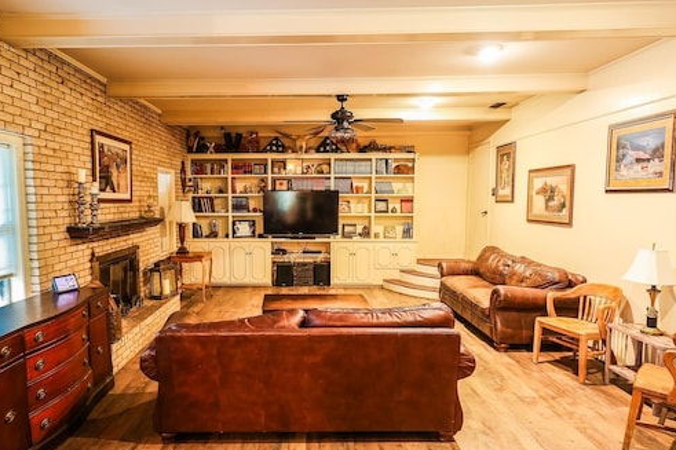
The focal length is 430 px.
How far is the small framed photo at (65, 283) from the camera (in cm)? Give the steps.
Edge pixels: (51, 285), (79, 285)
Actual size: about 20.9 cm
Size in pixels = 79 - 51 = 28 px
Depth = focal length * actual size / size in pixels = 430 * 20.9 / 28 = 321.0 cm
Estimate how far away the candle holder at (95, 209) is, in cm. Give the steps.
Edge pixels: (94, 188), (94, 224)
Actual size: about 32.0 cm
Size in pixels = 224 - 188 = 36 px
Depth = focal length * actual size / size in pixels = 430 * 32.0 / 36 = 382.2 cm
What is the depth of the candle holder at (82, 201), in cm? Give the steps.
Edge pixels: (81, 181), (81, 225)
Actual size: about 37.4 cm
Size in pixels = 225 - 181 = 44 px
Depth = focal length * actual size / size in pixels = 430 * 37.4 / 44 = 365.5 cm
